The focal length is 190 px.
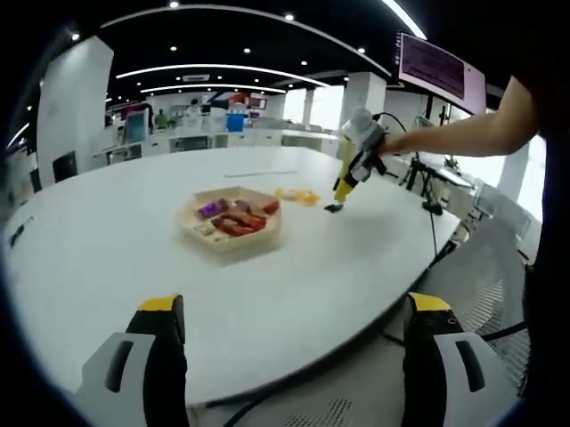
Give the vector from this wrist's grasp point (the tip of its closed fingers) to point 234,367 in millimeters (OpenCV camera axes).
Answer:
(-53, 96, 6)

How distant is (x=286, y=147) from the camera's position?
4.158 ft

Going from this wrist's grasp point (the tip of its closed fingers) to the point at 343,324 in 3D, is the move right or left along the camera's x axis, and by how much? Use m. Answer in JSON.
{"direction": "right", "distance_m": 0.063}

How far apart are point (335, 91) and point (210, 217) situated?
5.615 m

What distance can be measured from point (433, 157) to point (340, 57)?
3.788 m

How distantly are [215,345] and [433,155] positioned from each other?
1160mm

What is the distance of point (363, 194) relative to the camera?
600mm

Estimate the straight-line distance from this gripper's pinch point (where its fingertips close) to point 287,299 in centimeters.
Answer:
10.8

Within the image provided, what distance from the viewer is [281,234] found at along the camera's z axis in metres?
0.344

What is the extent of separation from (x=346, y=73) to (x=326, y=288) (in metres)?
5.048

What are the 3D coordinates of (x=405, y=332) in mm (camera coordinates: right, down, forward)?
(64, 66, 77)

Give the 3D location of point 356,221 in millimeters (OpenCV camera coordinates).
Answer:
(150, 14, 422)

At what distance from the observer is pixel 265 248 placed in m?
0.303

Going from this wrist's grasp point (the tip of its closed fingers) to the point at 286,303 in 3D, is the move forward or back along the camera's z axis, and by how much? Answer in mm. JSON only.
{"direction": "forward", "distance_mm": 88}

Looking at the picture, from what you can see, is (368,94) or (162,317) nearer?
(162,317)

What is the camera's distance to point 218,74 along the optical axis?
430.4 centimetres

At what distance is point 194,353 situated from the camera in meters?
0.132

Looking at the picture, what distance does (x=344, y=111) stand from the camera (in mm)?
3901

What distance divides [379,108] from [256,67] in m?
3.386

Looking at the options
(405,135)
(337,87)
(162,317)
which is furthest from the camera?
(337,87)

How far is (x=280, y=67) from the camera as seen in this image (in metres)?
4.011

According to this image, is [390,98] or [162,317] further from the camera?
[390,98]

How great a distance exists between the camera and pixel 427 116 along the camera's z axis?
2.407 ft

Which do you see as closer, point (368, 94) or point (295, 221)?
point (295, 221)

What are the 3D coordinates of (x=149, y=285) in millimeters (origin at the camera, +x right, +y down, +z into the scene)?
(-195, 95, 188)

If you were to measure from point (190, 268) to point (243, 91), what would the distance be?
682.4 cm

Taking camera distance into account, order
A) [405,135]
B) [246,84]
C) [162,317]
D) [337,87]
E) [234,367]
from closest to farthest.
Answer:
[162,317] < [234,367] < [405,135] < [337,87] < [246,84]
